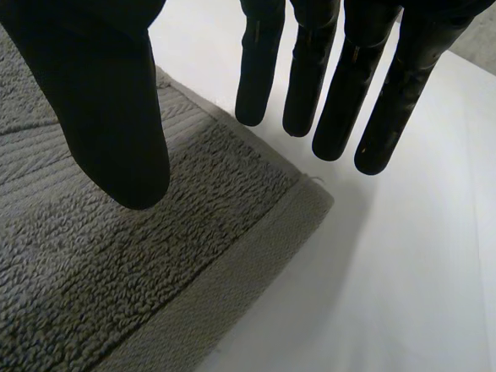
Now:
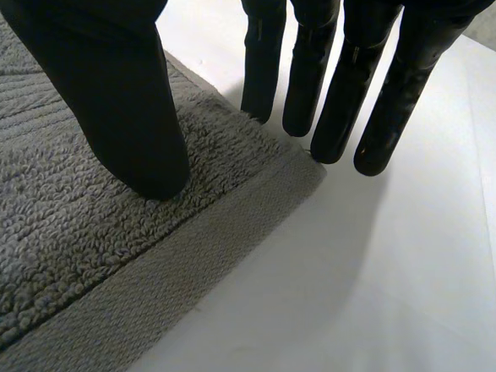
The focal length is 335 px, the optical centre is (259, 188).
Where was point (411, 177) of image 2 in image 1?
[407, 209]
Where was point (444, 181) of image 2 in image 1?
[438, 212]
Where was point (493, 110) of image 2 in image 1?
[489, 137]
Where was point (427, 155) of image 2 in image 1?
[423, 187]
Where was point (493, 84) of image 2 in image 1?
[490, 109]
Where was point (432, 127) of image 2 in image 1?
[429, 156]
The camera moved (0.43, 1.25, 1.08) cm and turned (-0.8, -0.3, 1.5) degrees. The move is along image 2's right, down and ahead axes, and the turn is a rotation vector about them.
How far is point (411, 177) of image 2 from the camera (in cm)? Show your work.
Match in image 1: (407, 209)
Lens distortion: small
With the camera's turn undone = (407, 209) rotated by (0.8, 0.3, -1.5) degrees = (409, 200)
Parallax in y = 200 - 177 = 23 px
Pixels from centre = 200 - 188 = 12 px
Depth = (focal length * move down - pixels from centre * move ahead) / parallax = (335 * 1.25 - 12 * 1.08) / 23 = (418.75 - 12.96) / 23 = 405.79 / 23 = 17.6 cm
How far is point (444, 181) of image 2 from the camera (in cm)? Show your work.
Match in image 1: (438, 212)
Lens distortion: small
With the camera's turn undone = (438, 212) rotated by (0.8, 0.3, -1.5) degrees = (441, 203)
Parallax in y = 203 - 181 = 22 px
Pixels from centre = 203 - 188 = 15 px
Depth = (focal length * move down - pixels from centre * move ahead) / parallax = (335 * 1.25 - 15 * 1.08) / 22 = (418.75 - 16.2) / 22 = 402.55 / 22 = 18.3 cm
